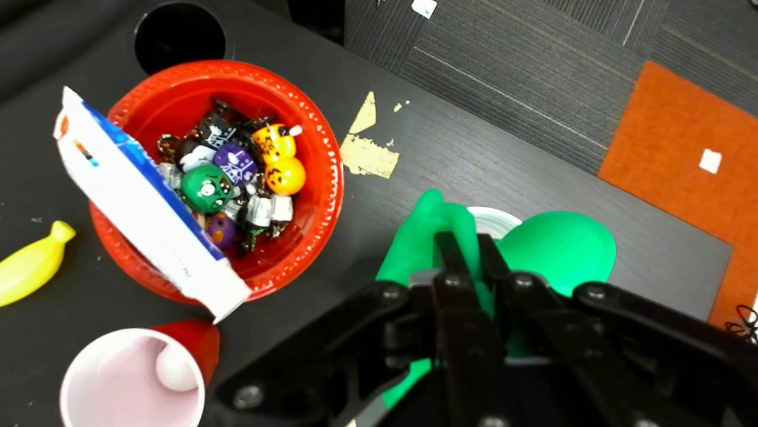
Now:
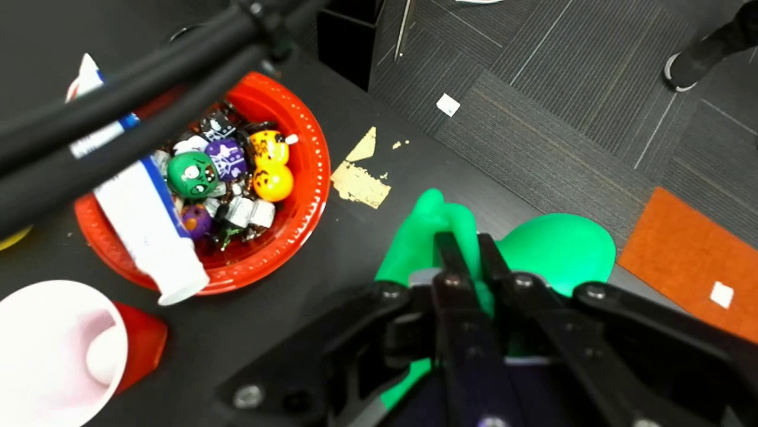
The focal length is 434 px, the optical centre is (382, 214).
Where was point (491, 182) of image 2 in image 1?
[496, 129]
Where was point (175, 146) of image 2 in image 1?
[181, 160]
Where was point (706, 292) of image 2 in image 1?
[696, 161]
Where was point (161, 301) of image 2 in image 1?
[215, 322]
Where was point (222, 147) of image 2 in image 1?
[230, 155]
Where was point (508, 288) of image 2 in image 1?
on the gripper
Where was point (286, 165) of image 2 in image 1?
[295, 156]
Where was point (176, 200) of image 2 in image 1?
[198, 216]
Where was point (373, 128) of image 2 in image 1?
[370, 93]
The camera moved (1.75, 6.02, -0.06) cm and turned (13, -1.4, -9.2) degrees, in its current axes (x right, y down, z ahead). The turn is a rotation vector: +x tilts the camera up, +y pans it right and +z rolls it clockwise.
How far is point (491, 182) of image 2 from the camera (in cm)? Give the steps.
In image 1: (496, 129)
Lens distortion: small
With the camera's turn undone = (496, 129) rotated by (-13, 1.4, 9.2) degrees = (510, 248)
Parallax in y = 248 - 182 = 66 px
Pixels from centre = 248 - 214 = 34 px
Depth = (focal length * move down - pixels from centre * move ahead) / parallax = (434 * 6.02 - 34 * (-0.06)) / 66 = (2612.68 - (-2.04)) / 66 = 2614.72 / 66 = 39.6 cm
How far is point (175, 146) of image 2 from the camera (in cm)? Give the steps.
In image 1: (181, 160)
Lens distortion: small
With the camera's turn undone = (181, 160) rotated by (-13, 1.4, 9.2) degrees = (199, 229)
Parallax in y = 229 - 146 = 83 px
Pixels from centre = 229 - 214 = 15 px
Depth = (focal length * move down - pixels from centre * move ahead) / parallax = (434 * 6.02 - 15 * (-0.06)) / 83 = (2612.68 - (-0.9)) / 83 = 2613.58 / 83 = 31.5 cm
